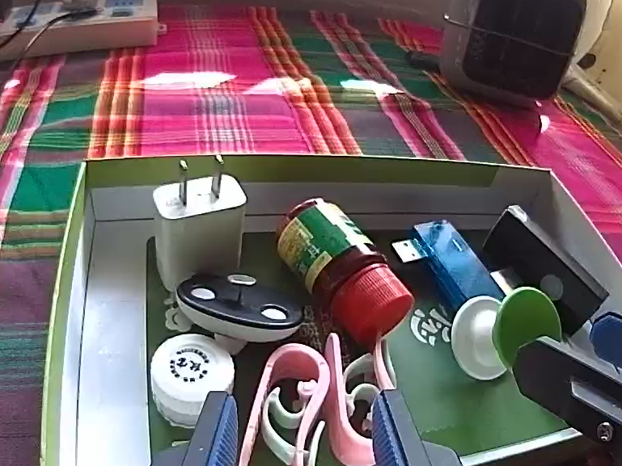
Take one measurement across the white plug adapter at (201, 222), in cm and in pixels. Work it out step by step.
Real size ~ 3.3 cm
Edge pixels: (154, 225), (244, 221)
Size in pixels = sqrt((244 - 154)**2 + (225 - 221)**2) = 90 px
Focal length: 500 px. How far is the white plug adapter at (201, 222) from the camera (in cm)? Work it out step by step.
Depth = focal length * real size / size in pixels = 500 * 3.3 / 90 = 18.3 cm
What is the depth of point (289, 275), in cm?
21.3
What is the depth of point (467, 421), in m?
0.177
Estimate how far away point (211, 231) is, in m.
0.179
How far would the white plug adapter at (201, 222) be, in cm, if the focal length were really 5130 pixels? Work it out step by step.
Depth = focal length * real size / size in pixels = 5130 * 3.3 / 90 = 188.1 cm
